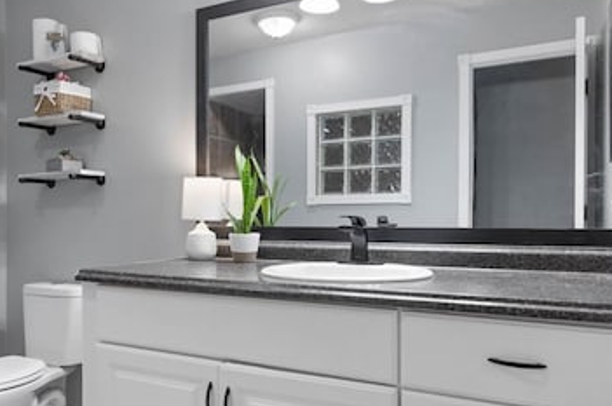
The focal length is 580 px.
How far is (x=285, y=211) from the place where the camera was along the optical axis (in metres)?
2.09

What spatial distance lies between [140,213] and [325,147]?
891 millimetres

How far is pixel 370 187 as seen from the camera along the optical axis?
1.94 metres

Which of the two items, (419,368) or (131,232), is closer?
(419,368)

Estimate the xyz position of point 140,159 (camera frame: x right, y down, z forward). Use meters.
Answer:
(-0.71, -0.19, 2.40)

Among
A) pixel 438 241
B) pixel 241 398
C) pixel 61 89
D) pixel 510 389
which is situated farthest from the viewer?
pixel 61 89

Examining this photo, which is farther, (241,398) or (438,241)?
(438,241)

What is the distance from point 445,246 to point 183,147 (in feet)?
3.58

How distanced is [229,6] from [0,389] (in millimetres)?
1640

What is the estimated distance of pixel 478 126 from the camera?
1792 millimetres

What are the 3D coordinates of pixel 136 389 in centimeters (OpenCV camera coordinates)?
(-47, 52, 155)

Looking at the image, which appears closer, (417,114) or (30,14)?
(417,114)

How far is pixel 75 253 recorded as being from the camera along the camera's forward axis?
2545mm

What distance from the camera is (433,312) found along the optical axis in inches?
48.1

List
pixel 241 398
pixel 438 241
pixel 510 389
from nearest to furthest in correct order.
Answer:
1. pixel 510 389
2. pixel 241 398
3. pixel 438 241

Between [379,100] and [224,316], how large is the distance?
0.91 meters

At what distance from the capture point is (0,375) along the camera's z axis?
6.61 ft

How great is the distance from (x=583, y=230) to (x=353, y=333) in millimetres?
799

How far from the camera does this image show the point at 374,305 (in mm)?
1268

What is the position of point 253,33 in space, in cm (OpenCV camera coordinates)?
(-20, -63, 215)

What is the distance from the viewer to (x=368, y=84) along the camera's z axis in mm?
1948

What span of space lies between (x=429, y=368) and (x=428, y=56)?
1053 mm

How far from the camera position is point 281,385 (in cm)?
136
